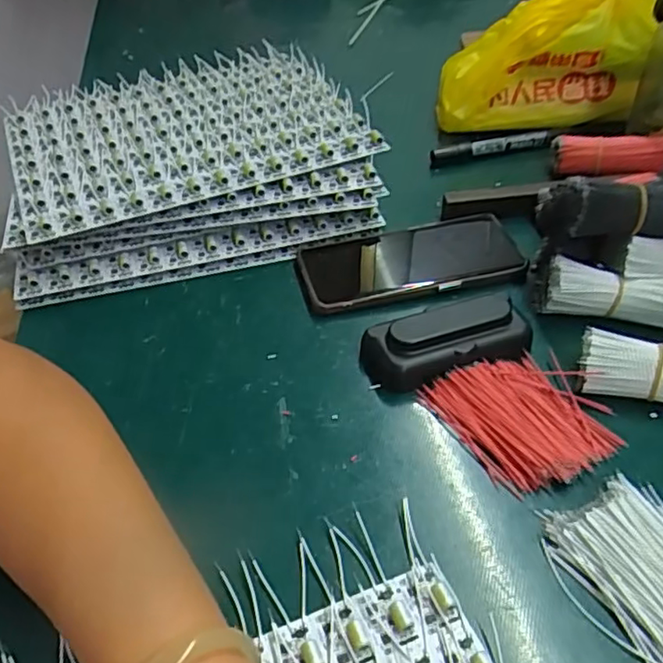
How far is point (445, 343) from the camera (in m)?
0.38
